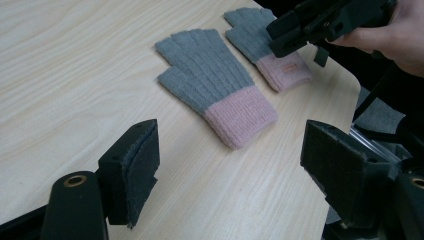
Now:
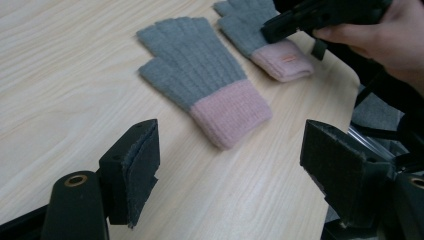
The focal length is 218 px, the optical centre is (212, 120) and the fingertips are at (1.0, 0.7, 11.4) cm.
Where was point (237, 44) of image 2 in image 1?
[245, 53]
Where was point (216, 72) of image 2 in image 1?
[226, 79]
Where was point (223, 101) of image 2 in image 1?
[233, 106]
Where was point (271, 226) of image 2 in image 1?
[278, 218]
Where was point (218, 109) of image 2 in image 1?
[229, 113]
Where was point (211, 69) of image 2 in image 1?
[222, 76]
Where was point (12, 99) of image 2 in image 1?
[52, 104]
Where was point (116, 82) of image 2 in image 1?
[138, 89]
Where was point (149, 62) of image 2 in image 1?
[166, 71]
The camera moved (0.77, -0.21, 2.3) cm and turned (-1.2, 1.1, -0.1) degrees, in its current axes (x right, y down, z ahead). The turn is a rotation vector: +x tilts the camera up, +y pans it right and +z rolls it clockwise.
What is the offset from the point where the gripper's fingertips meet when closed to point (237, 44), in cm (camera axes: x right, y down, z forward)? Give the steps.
In image 1: (245, 53)
Lens distortion: small
With the camera's turn undone = (245, 53) rotated by (1.2, -1.1, 0.1) degrees = (241, 48)
Parallax in x = 241 - 237 = 4 px, too small to triangulate
Depth by eye: about 27.0 cm
Right of the camera = (x - centre x) * depth / focal length = (237 - 212) * 27.0 / 218 = 3.1 cm
Down from the camera = (y - centre y) * depth / focal length = (44 - 120) * 27.0 / 218 = -9.4 cm
From the fingertips = (right, down, depth) - fingertips = (3.1, -9.4, 27.0) - (1.0, 0.7, 11.4) = (2.1, -10.1, 15.6) cm
Between the fingers? no
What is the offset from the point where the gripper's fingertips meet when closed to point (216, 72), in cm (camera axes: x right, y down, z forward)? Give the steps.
In image 1: (226, 79)
Lens distortion: small
With the camera's turn undone = (226, 79) rotated by (1.2, -1.1, 0.1) degrees = (222, 74)
Parallax in x = 222 - 216 = 6 px, too small to triangulate
Depth by eye: about 23.1 cm
Right of the camera = (x - centre x) * depth / focal length = (216 - 212) * 23.1 / 218 = 0.4 cm
Down from the camera = (y - centre y) * depth / focal length = (72 - 120) * 23.1 / 218 = -5.1 cm
From the fingertips = (right, down, depth) - fingertips = (0.4, -5.1, 23.1) - (1.0, 0.7, 11.4) = (-0.6, -5.8, 11.7) cm
Between the fingers? no
